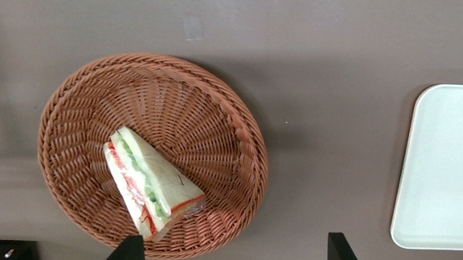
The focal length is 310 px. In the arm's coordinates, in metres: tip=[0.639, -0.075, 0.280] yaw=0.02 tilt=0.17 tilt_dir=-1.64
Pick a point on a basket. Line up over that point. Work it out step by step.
Basket: at (177, 105)
Spot straight below the gripper: (249, 95)
Offset right in the image ≈ -0.096 m
Offset up in the image ≈ -0.008 m
Image right, in the arm's axes = (cos(yaw), sin(yaw)) = (cos(0.02), sin(0.02)) = (1.000, 0.020)
Image up, in the arm's axes = (-sin(yaw), cos(yaw)) = (-0.020, 1.000)
Move = offset right × image right + offset up × image up = -0.096 × (1.000, 0.020) + (-0.008) × (-0.020, 1.000) = (-0.096, -0.010) m
New position = tip + move = (0.639, -0.075) + (-0.096, -0.010) = (0.543, -0.085) m
Distance to move = √((-0.096)² + (-0.010)²) = 0.097 m
Lined up before the move (within 0.02 m)? 0.097 ≥ 0.02, so no
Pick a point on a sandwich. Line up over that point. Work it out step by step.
Sandwich: at (159, 195)
Spot straight below the gripper: (249, 95)
Offset right in the image ≈ -0.103 m
Offset up in the image ≈ -0.090 m
Image right, in the arm's axes = (cos(yaw), sin(yaw)) = (cos(0.02), sin(0.02)) = (1.000, 0.020)
Image up, in the arm's axes = (-sin(yaw), cos(yaw)) = (-0.020, 1.000)
Move = offset right × image right + offset up × image up = -0.103 × (1.000, 0.020) + (-0.090) × (-0.020, 1.000) = (-0.101, -0.092) m
New position = tip + move = (0.639, -0.075) + (-0.101, -0.092) = (0.538, -0.167) m
Distance to move = √((-0.101)² + (-0.092)²) = 0.137 m
Lined up before the move (within 0.02 m)? 0.137 ≥ 0.02, so no
